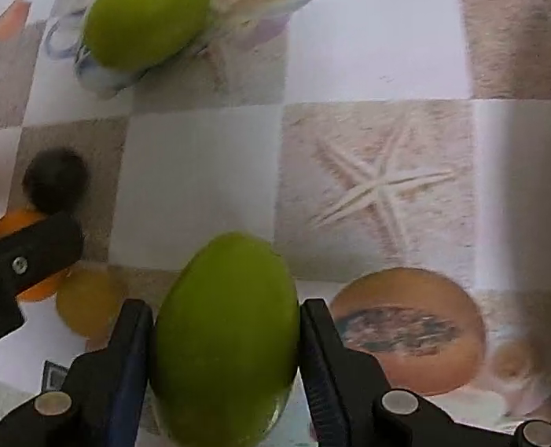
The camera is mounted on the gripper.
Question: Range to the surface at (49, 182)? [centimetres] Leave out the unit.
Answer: 16.9

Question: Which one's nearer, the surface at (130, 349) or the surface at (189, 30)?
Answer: surface at (130, 349)

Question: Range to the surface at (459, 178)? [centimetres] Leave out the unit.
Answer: 14.4

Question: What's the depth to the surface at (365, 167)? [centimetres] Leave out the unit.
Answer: 15.4

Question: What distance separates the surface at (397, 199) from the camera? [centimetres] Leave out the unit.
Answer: 14.9

